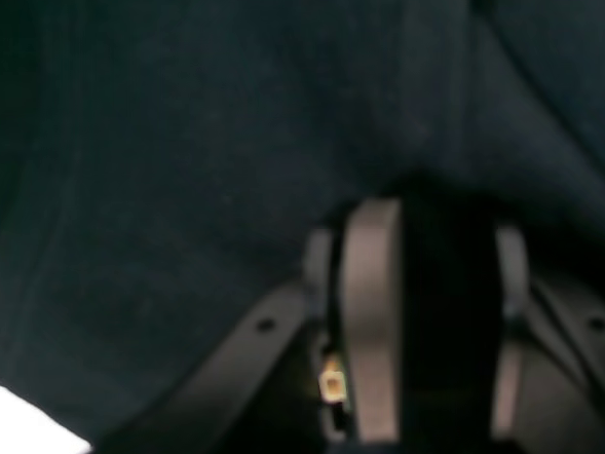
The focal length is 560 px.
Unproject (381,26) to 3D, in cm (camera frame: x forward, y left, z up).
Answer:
(10.5, -1.5, 3.7)

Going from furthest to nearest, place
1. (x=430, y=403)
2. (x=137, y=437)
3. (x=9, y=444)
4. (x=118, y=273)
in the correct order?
(x=9, y=444)
(x=118, y=273)
(x=430, y=403)
(x=137, y=437)

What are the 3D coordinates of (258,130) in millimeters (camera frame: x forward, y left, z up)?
(124, 8, 20)

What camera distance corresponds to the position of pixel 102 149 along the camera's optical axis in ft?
0.47

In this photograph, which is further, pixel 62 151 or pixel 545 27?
pixel 62 151

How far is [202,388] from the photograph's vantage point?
74mm

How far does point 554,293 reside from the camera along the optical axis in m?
0.08

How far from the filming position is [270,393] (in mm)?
76

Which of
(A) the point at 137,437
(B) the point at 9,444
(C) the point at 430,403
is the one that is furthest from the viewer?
(B) the point at 9,444

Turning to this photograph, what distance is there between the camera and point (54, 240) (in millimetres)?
153

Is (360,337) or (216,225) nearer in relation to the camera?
(360,337)

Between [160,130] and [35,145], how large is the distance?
0.129 ft

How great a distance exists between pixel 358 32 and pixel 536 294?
2.31 inches

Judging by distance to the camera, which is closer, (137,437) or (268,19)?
(137,437)

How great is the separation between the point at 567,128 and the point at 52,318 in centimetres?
12.9

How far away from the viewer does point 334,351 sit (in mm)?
92

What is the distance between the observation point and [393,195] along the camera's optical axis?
0.11 m

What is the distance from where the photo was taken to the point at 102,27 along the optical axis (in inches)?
5.53

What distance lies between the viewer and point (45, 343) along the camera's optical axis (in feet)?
0.52

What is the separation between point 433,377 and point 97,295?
0.280 feet

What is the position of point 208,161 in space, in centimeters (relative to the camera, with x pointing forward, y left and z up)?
(13.1, 1.9, 1.4)

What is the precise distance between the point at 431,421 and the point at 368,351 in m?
0.03

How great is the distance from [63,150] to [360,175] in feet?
0.25
